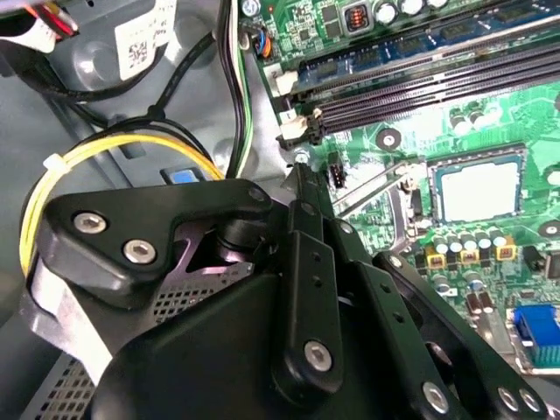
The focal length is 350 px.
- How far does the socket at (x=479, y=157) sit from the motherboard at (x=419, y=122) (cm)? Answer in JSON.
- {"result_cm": 3.5}
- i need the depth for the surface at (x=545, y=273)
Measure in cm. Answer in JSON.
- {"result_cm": 20.6}
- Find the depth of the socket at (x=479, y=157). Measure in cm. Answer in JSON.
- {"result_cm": 16.4}
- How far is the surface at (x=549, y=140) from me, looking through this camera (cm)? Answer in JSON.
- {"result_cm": 15.8}
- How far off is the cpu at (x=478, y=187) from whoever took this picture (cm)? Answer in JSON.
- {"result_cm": 17.0}
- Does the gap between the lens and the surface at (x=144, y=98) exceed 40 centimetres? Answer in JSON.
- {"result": false}
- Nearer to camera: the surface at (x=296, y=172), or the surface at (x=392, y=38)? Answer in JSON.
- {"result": "surface at (x=392, y=38)"}
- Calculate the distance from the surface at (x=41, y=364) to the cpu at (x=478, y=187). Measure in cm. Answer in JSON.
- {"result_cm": 21.5}
